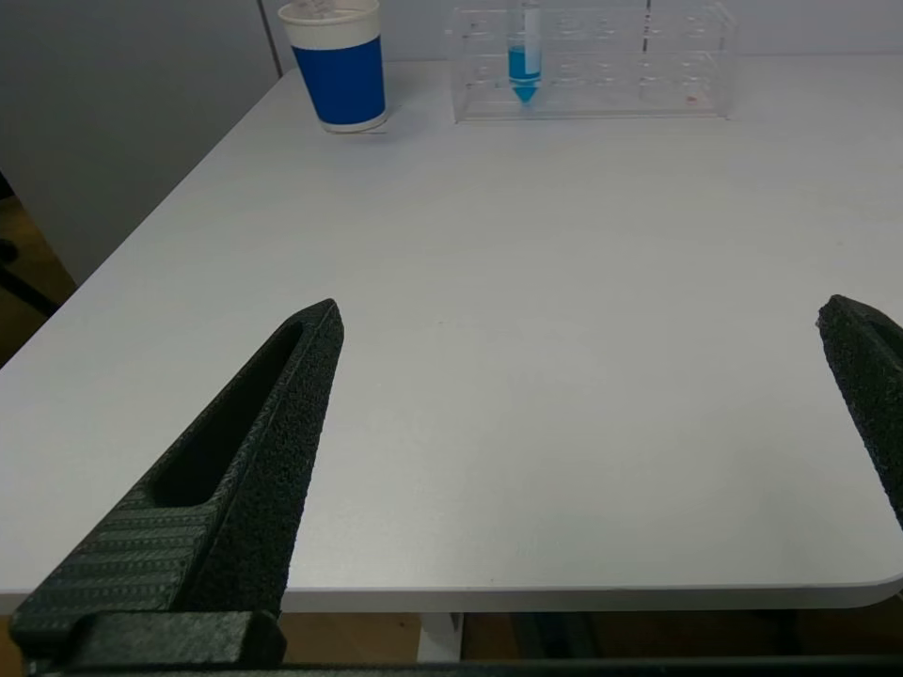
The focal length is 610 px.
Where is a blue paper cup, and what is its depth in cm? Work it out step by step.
Location: (335, 39)
Opposite edges: (300, 68), (381, 62)
Span in the image = √((381 - 300)² + (68 - 62)²) = 81 px
Physical span ≈ 6.4 cm
Distance = focal length · physical span / span in the image = 610 · 6.4 / 81 = 48.2 cm
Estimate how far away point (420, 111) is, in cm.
55.7
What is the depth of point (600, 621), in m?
0.24
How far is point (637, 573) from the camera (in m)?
0.22
